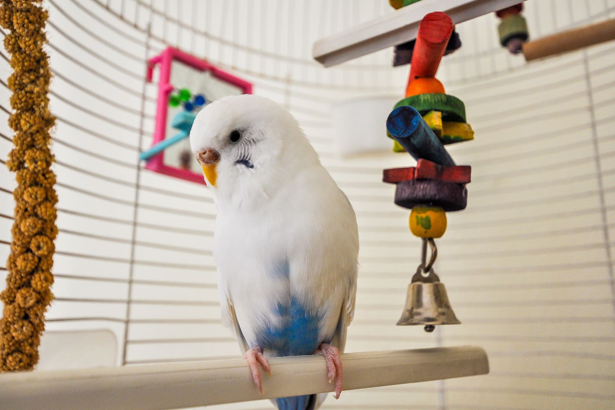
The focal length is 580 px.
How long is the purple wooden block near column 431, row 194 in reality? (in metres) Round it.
0.04

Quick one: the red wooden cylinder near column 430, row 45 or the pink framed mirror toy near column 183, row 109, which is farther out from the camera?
pink framed mirror toy

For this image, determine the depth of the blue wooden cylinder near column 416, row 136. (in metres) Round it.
0.27

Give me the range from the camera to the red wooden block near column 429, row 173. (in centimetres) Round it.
29

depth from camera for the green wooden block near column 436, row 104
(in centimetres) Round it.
29

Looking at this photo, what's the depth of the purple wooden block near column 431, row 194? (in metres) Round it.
0.29

